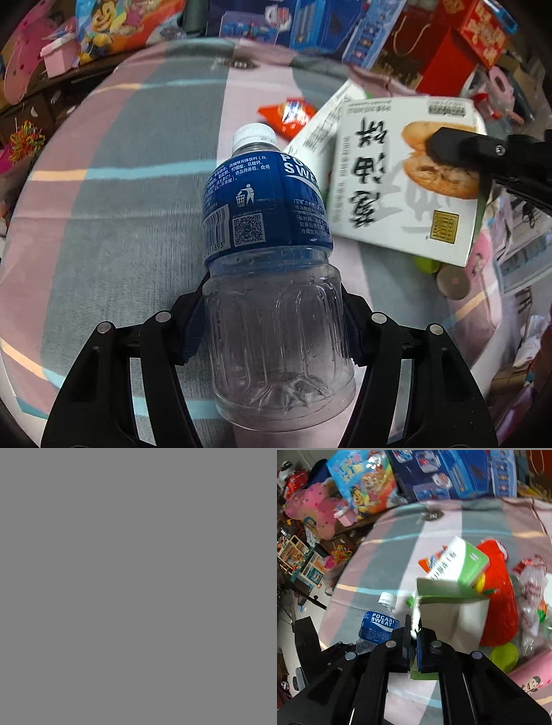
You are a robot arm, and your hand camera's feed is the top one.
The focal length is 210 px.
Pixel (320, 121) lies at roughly 20 centimeters from the camera.
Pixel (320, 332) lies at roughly 8 centimeters from the camera.
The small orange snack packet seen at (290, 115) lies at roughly 23 centimeters from the camera.
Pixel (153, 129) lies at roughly 22 centimeters from the camera.
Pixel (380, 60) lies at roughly 61 centimeters from the camera.
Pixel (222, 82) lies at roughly 31 centimeters from the camera.
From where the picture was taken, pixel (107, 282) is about 13 centimeters away.
